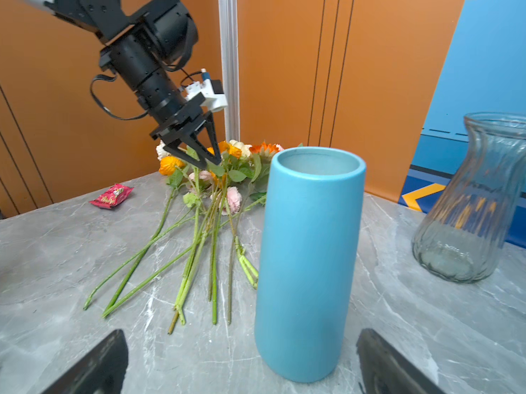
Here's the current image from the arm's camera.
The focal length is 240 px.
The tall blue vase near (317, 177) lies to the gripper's right.
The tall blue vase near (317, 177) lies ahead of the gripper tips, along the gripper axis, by 8.8 centimeters.
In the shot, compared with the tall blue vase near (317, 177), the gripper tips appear lower.
